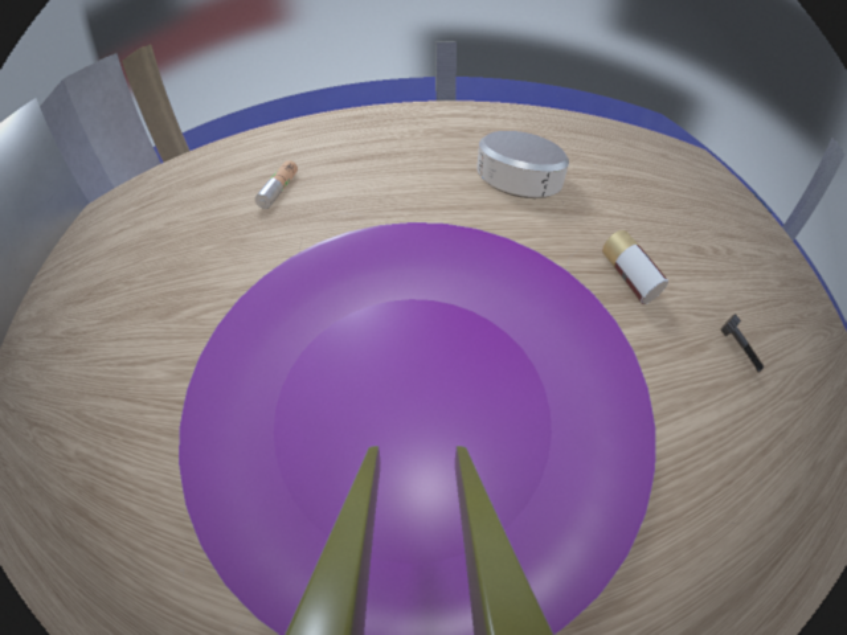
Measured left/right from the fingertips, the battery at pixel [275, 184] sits 0.134 metres to the left.
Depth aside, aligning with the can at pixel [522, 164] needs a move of 0.085 metres to the right and 0.120 metres up.
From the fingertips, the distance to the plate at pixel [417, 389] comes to 0.050 metres.
